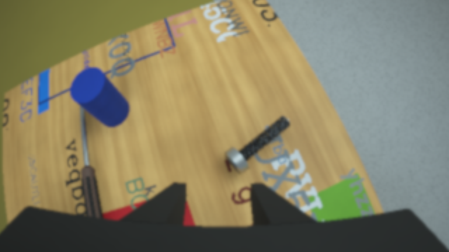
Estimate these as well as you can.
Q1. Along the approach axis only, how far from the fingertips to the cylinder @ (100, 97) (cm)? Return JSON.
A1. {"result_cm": 4.9}

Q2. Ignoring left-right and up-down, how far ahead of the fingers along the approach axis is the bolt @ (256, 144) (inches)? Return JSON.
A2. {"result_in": 1.9}

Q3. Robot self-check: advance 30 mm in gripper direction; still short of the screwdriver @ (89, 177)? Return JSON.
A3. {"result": true}

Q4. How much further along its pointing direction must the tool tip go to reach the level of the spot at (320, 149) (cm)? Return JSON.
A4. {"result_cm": 5.6}

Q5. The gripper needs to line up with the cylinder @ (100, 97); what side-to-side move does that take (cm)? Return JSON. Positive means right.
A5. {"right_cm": -7.9}

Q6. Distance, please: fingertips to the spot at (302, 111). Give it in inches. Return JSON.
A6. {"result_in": 4.0}

